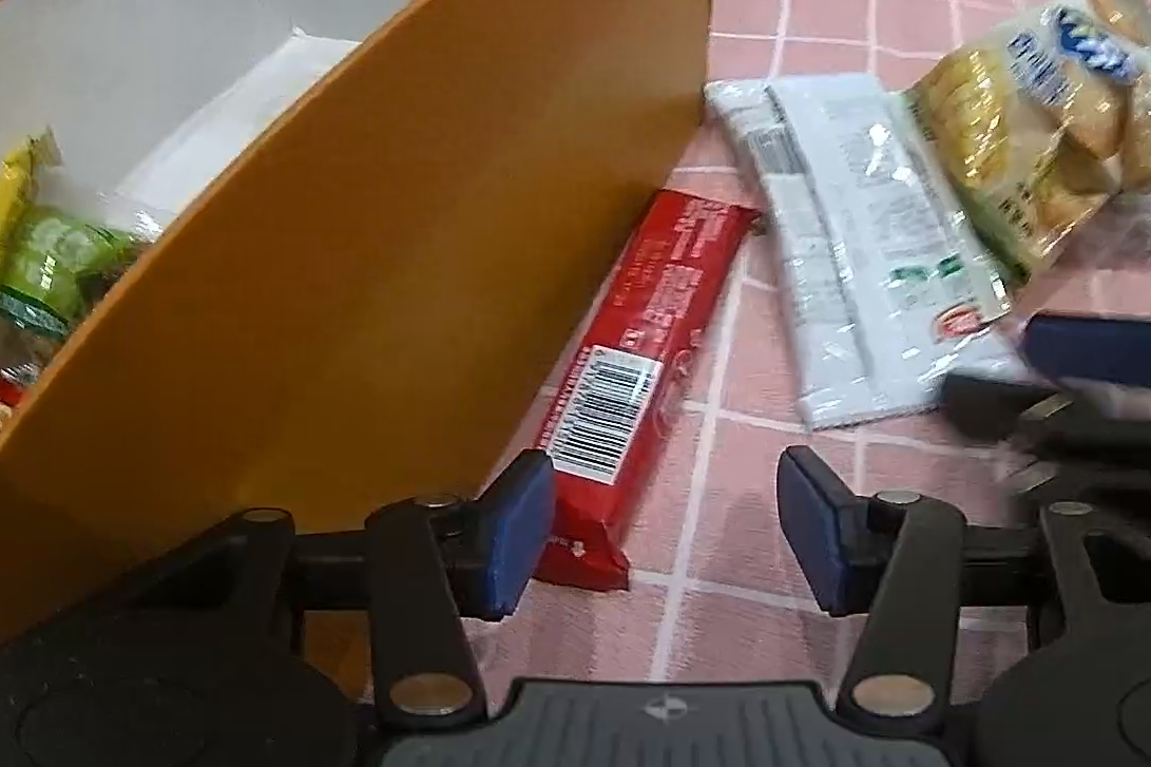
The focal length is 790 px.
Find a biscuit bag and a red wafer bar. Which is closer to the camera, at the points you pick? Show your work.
Biscuit bag: pixel (1073, 104), depth: about 20.3 cm
Red wafer bar: pixel (610, 419), depth: about 17.8 cm
Comparison: 17.8 < 20.3
Answer: red wafer bar
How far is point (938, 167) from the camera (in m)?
0.236
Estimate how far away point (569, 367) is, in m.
0.188
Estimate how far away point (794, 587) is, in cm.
16.4
